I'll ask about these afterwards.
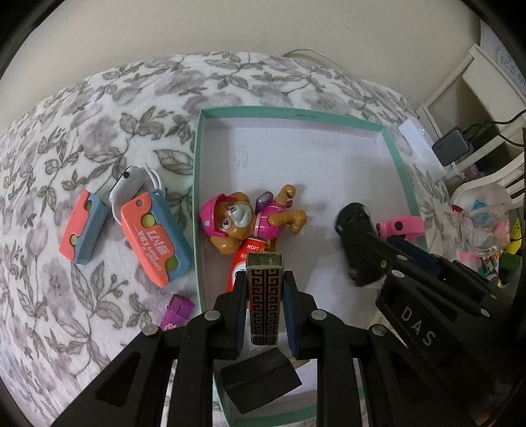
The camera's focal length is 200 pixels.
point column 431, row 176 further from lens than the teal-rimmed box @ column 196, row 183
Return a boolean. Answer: True
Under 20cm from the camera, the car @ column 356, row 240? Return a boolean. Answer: True
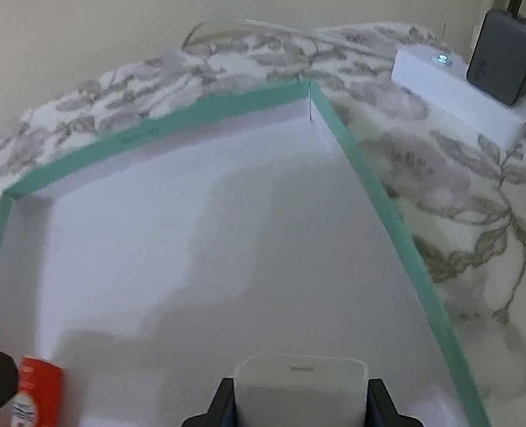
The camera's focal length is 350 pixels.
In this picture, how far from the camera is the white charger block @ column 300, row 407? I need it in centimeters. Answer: ~8.7cm
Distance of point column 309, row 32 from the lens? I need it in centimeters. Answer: ~34.6cm
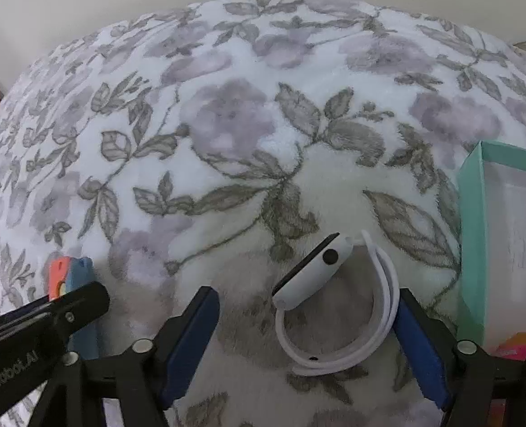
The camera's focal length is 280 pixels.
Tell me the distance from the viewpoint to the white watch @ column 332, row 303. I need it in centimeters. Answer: ~12.0cm
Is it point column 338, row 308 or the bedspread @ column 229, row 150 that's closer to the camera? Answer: Point column 338, row 308
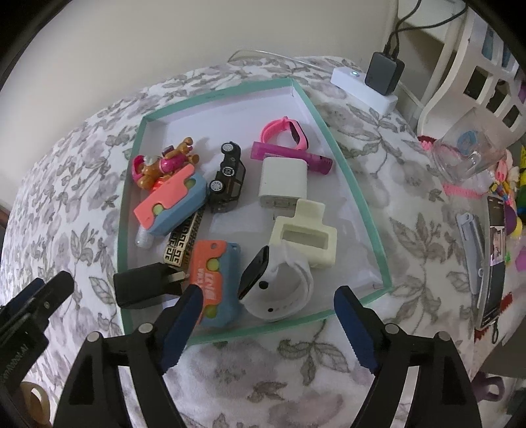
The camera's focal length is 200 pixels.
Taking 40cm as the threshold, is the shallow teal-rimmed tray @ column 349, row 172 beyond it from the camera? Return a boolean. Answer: False
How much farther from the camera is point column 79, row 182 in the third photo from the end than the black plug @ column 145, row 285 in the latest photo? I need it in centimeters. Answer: 9.1cm
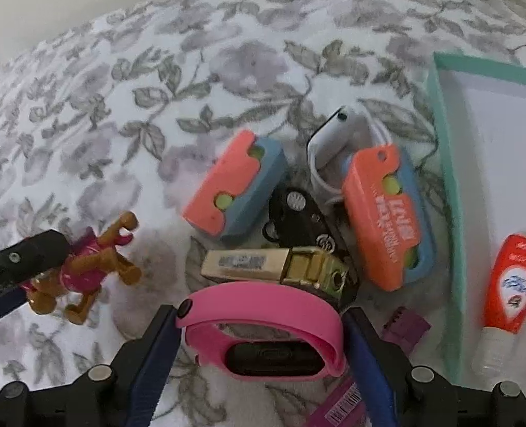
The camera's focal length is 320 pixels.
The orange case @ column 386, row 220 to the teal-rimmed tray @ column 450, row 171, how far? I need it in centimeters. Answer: ~5.2cm
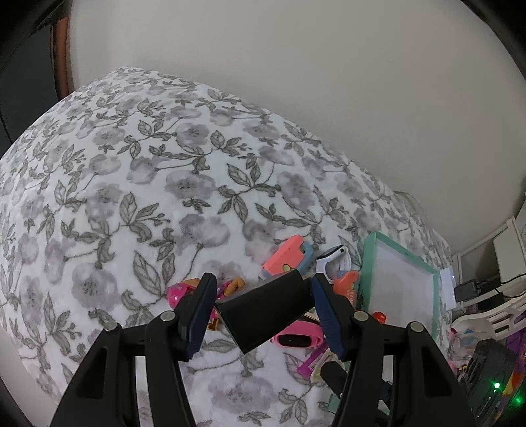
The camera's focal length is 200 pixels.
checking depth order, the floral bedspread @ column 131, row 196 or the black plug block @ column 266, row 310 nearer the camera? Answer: The black plug block
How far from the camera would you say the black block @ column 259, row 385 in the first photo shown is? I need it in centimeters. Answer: ~10.8cm
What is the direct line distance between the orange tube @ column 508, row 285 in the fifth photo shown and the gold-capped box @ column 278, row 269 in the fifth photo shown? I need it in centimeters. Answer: ~11.8cm
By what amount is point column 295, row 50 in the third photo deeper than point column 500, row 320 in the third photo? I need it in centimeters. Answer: ~10.3cm
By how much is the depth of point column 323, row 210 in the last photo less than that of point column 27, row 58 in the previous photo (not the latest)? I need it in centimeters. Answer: 15.1cm
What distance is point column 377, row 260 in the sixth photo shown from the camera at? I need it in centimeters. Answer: ~31.2cm
